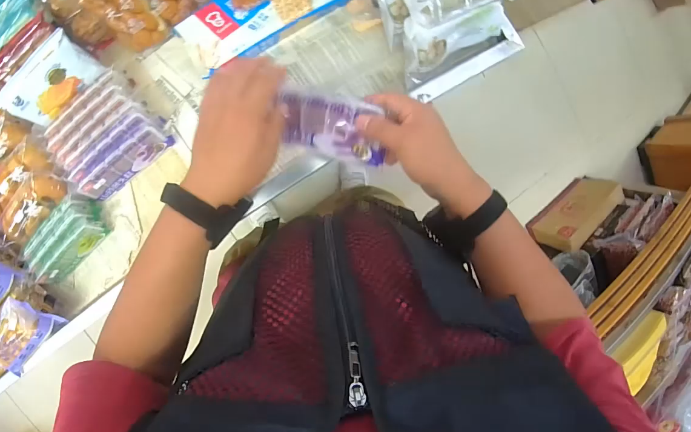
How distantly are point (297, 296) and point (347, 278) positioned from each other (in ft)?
0.126

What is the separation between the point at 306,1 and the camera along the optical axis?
47.4 centimetres

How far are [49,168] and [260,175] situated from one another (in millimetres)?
364

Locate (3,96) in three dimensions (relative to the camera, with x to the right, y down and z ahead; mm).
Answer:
(-460, -192, 338)

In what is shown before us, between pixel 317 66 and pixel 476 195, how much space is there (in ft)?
1.068

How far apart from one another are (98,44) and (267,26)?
0.897ft

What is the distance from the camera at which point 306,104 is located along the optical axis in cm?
39.5

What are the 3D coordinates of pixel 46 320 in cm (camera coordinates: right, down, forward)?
(-48.2, 16.4, 44.4)

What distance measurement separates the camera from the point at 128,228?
521mm

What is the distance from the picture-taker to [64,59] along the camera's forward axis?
37.1 cm

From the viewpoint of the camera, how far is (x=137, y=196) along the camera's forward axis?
0.521 metres

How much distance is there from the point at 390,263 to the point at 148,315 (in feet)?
0.695

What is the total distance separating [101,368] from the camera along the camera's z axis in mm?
249

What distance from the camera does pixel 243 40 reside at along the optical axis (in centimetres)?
46.7

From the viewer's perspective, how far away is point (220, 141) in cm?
31.4

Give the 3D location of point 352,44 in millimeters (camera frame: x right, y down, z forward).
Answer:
(21, -267, 541)

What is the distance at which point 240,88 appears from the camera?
31.7 centimetres
